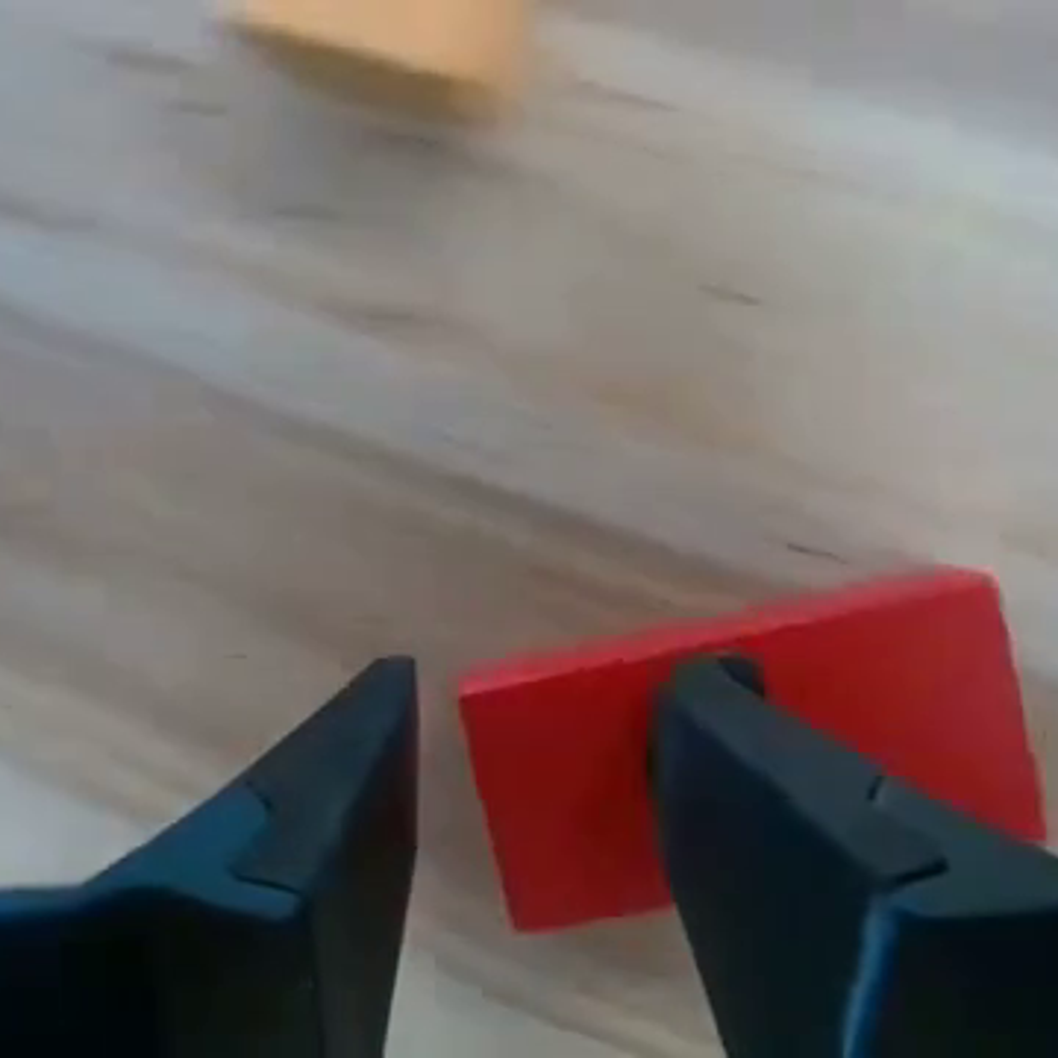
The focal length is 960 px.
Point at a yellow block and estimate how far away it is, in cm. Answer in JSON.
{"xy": [418, 57], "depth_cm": 10.3}
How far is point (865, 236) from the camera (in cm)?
11.0
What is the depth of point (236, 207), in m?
0.119
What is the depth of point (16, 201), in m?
0.122
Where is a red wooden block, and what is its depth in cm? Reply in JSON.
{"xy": [883, 656], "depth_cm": 10.1}
